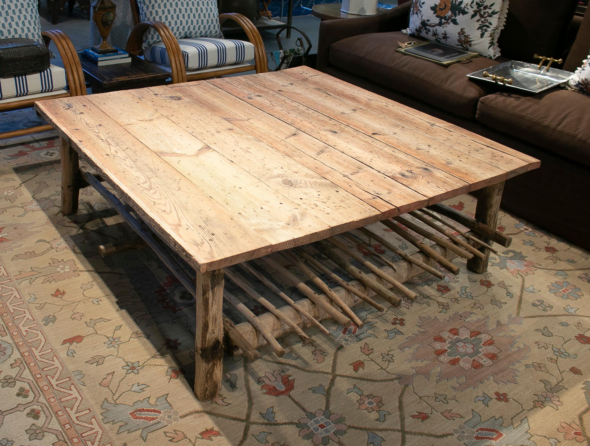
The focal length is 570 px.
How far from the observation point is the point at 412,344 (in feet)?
6.01

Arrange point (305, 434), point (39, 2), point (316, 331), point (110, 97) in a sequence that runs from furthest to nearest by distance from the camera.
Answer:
point (39, 2) → point (110, 97) → point (316, 331) → point (305, 434)

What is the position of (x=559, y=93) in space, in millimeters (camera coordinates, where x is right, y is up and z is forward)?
(1213, 596, 2596)

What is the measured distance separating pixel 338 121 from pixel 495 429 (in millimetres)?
1187

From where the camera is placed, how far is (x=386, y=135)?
6.75ft

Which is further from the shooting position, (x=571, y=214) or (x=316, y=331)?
(x=571, y=214)

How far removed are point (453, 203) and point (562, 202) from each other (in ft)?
1.58

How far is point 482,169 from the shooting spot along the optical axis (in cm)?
184

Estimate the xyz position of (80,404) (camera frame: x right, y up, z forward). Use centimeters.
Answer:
(-57, -48, 151)

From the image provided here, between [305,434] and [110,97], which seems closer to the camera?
[305,434]

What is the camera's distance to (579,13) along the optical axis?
3.25 meters

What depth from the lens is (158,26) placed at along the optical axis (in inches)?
121

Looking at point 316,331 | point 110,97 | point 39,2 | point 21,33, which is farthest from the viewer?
point 39,2

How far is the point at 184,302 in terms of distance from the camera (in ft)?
6.35

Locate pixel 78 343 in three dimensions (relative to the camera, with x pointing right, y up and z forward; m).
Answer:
(-0.65, -0.37, 1.71)

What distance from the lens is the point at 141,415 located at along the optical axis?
1502 mm

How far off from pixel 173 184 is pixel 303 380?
682mm

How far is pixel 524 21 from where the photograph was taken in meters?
3.10

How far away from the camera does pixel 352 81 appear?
3.37 m

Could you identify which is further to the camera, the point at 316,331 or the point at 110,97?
the point at 110,97

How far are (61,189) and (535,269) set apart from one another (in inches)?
79.3

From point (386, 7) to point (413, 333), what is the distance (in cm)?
346

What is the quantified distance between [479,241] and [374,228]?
546 mm
